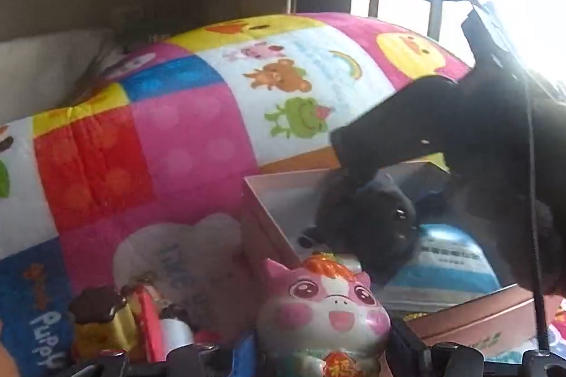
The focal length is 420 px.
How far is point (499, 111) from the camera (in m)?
0.193
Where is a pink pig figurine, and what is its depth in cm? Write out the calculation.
Location: (322, 329)
Edge pixels: (258, 341), (385, 341)
Apparent size = 385 - 258 = 127 px
Physical size: about 3.9 cm
Distance from the camera = focal length * physical size / apparent size = 420 * 3.9 / 127 = 12.9 cm
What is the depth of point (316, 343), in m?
0.118
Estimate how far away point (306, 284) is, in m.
0.131
